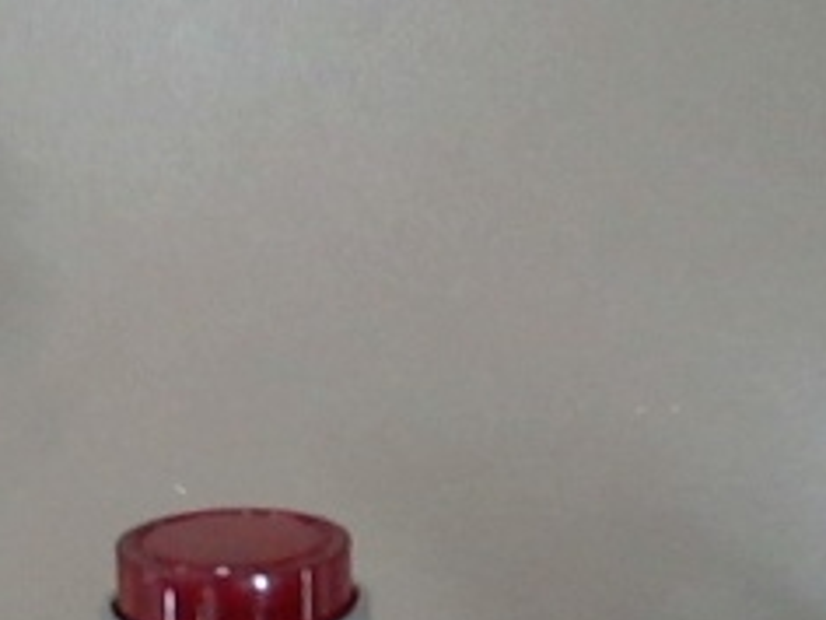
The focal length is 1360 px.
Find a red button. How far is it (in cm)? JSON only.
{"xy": [211, 576], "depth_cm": 12.8}
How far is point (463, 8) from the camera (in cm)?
37.9
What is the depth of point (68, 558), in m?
0.417
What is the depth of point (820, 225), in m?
0.385
